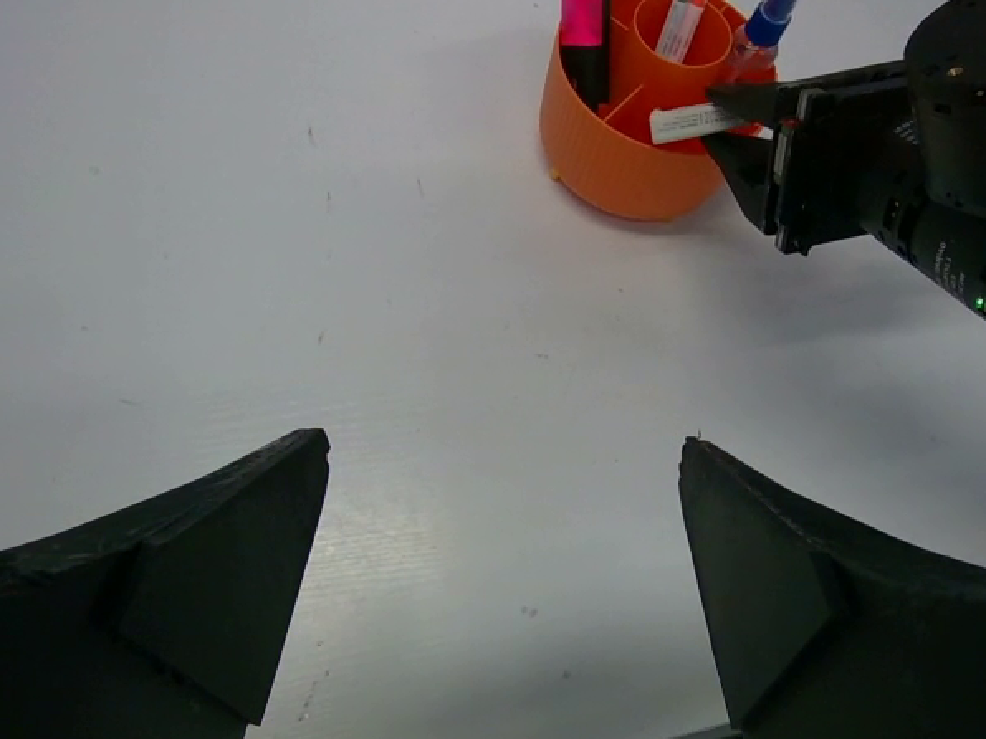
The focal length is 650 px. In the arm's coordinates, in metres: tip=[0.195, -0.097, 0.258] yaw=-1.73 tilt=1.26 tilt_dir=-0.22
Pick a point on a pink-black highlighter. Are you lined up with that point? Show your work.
Pink-black highlighter: pixel (586, 2)
Where the gripper would land if lowered vertically: (445, 558)
Error right in the picture ≈ 0.062 m
Error up in the picture ≈ 0.310 m
Picture right, in the arm's axes = (cos(yaw), sin(yaw)) = (cos(-1.73), sin(-1.73)) = (-0.159, -0.987)
Picture up, in the arm's axes = (-sin(yaw), cos(yaw)) = (0.987, -0.159)
Move = error right · picture right + error up · picture up = 0.062 · (-0.159, -0.987) + 0.310 · (0.987, -0.159) = (0.296, -0.110) m
New position = tip + move = (0.195, -0.097) + (0.296, -0.110) = (0.491, -0.207) m
Distance to move = √(0.296² + (-0.110)²) = 0.316 m
Lined up (within 0.02 m)? 0.316 ≥ 0.02, so no
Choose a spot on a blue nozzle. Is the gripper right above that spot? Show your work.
Blue nozzle: pixel (770, 19)
Where the gripper would land if lowered vertically: (445, 558)
Error right in the picture ≈ 0.167 m
Error up in the picture ≈ 0.295 m
Picture right, in the arm's axes = (cos(yaw), sin(yaw)) = (cos(-1.73), sin(-1.73)) = (-0.159, -0.987)
Picture up, in the arm's axes = (-sin(yaw), cos(yaw)) = (0.987, -0.159)
Move = error right · picture right + error up · picture up = 0.167 · (-0.159, -0.987) + 0.295 · (0.987, -0.159) = (0.265, -0.212) m
New position = tip + move = (0.195, -0.097) + (0.265, -0.212) = (0.460, -0.309) m
Distance to move = √(0.265² + (-0.212)²) = 0.339 m
Lined up (within 0.02 m)? 0.339 ≥ 0.02, so no
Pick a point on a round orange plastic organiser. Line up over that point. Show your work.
Round orange plastic organiser: pixel (601, 154)
Where the gripper would land if lowered vertically: (445, 558)
Error right in the picture ≈ 0.079 m
Error up in the picture ≈ 0.233 m
Picture right, in the arm's axes = (cos(yaw), sin(yaw)) = (cos(-1.73), sin(-1.73)) = (-0.159, -0.987)
Picture up, in the arm's axes = (-sin(yaw), cos(yaw)) = (0.987, -0.159)
Move = error right · picture right + error up · picture up = 0.079 · (-0.159, -0.987) + 0.233 · (0.987, -0.159) = (0.217, -0.115) m
New position = tip + move = (0.195, -0.097) + (0.217, -0.115) = (0.412, -0.212) m
Distance to move = √(0.217² + (-0.115)²) = 0.246 m
Lined up before moving (within 0.02 m)? 0.246 ≥ 0.02, so no
